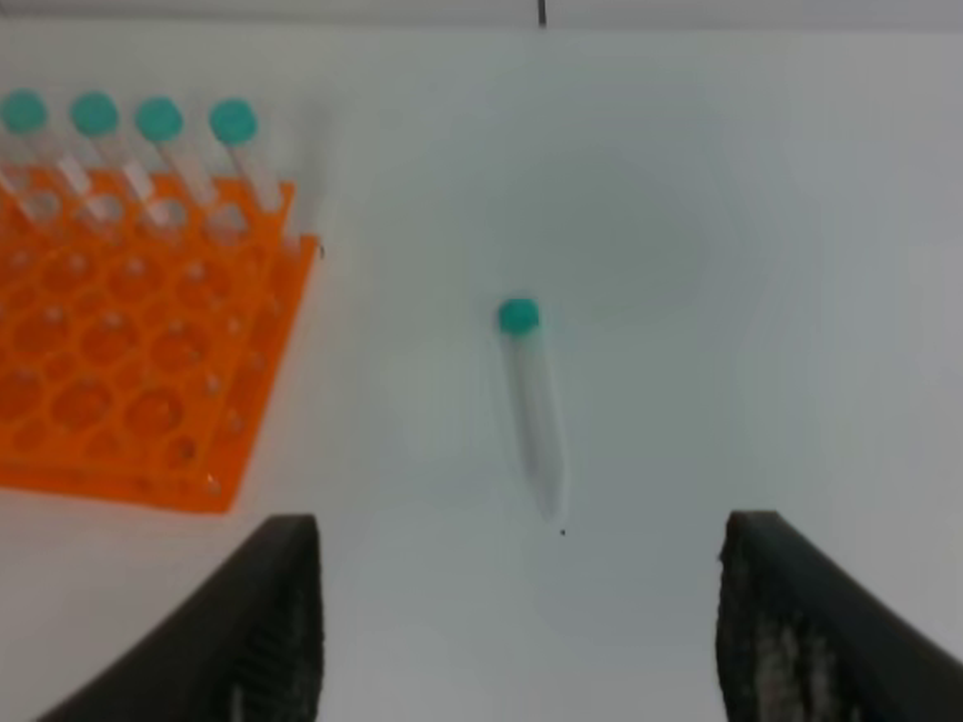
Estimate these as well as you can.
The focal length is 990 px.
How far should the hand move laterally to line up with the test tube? right 21 mm
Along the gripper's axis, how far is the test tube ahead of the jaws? 345 mm
